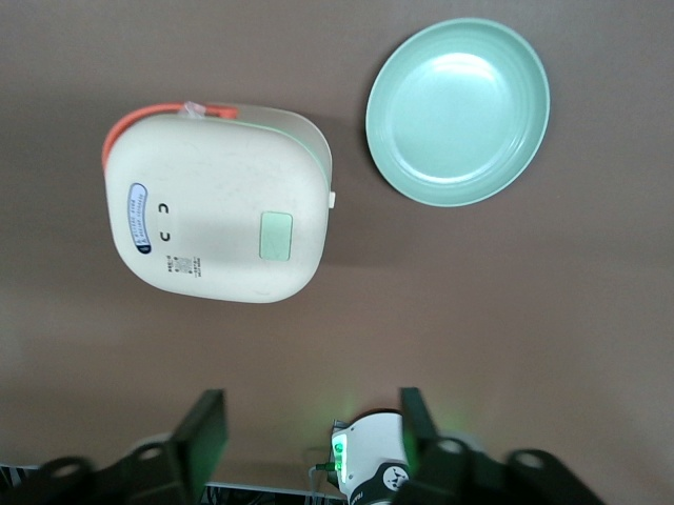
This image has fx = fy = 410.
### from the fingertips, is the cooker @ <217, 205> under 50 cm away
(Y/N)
Y

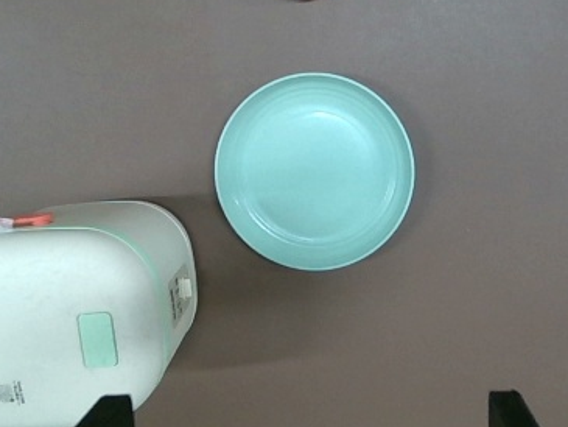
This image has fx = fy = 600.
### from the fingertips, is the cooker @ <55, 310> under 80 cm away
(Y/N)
Y

